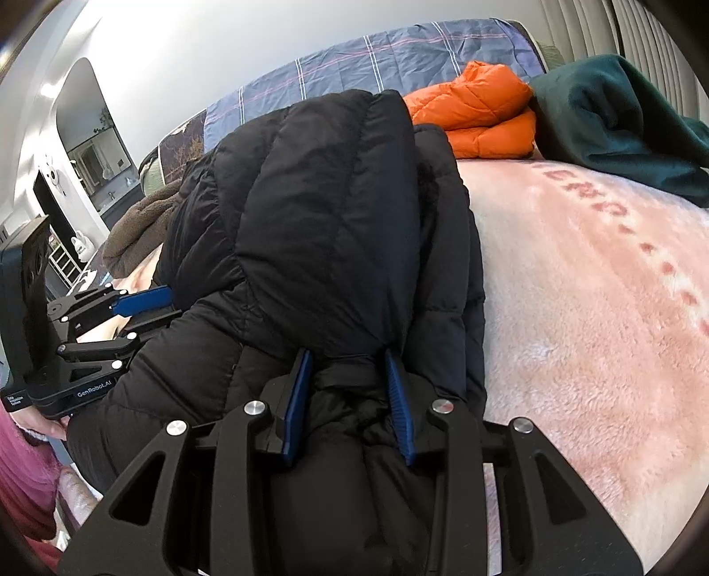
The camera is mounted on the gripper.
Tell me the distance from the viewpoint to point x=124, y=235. 455 mm
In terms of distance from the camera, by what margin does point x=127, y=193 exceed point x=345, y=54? 1613 mm
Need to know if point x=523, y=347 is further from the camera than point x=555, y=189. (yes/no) no
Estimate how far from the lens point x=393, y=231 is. 102 mm
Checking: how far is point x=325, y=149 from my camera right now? 103 mm
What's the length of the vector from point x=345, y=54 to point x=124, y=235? 1033 mm
